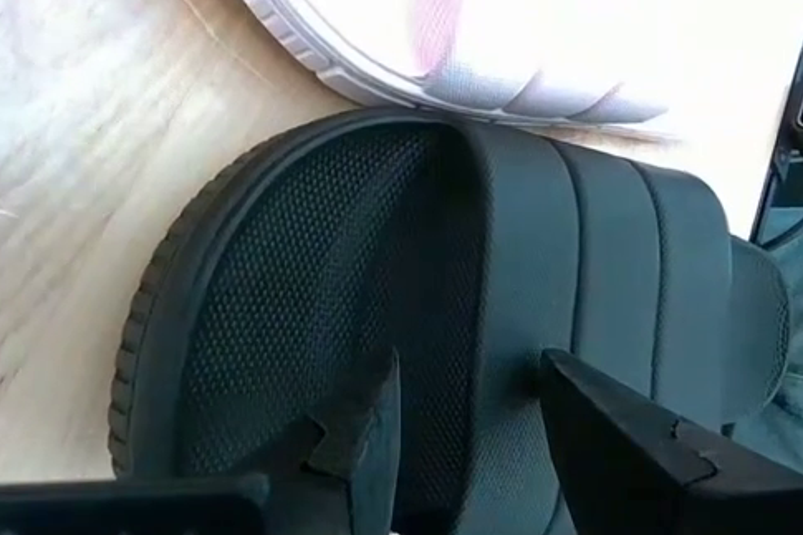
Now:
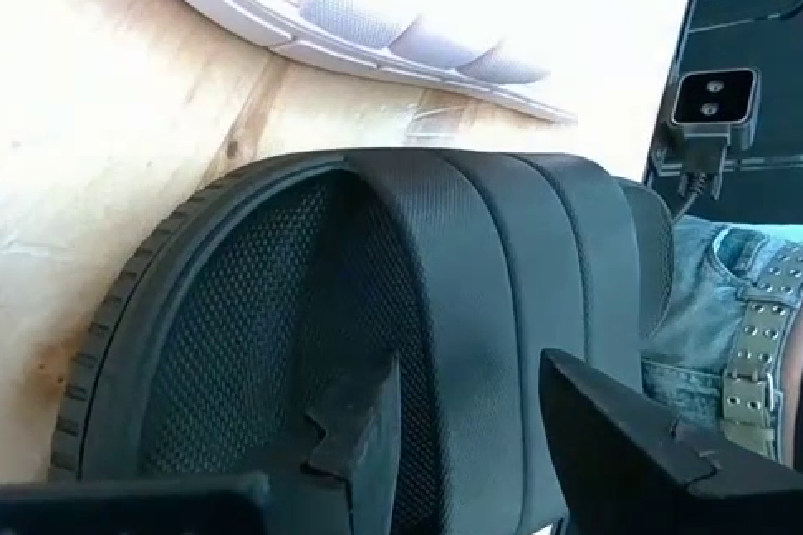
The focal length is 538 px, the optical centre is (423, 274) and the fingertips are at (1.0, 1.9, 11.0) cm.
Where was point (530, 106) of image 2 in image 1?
[639, 134]
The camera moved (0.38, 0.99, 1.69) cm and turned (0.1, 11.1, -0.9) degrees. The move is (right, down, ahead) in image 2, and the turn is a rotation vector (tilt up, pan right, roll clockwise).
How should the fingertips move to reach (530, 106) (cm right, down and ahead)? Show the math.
Match in image 1: (639, 134)
Lens distortion: small
Corrected for the turn = (639, 134) rotated by (-0.1, -11.1, 0.9) degrees = (527, 145)
Parallax in y = 145 - 106 = 39 px
Pixels from centre = 145 - 274 = -129 px
Depth = (focal length · move down - pixels from centre · move ahead) / parallax = (538 · 0.99 - (-129) · 1.69) / 39 = (532.62 - (-218.01)) / 39 = 750.63 / 39 = 19.2 cm
Right of the camera = (x - centre x) · depth / focal length = (530 - 423) · 19.2 / 538 = 3.8 cm
Down from the camera = (y - centre y) · depth / focal length = (106 - 274) · 19.2 / 538 = -6.0 cm
From the fingertips = (right, down, depth) - fingertips = (3.8, -6.0, 19.2) - (1.0, 1.9, 11.0) = (2.8, -7.9, 8.2) cm
Between the fingers? no
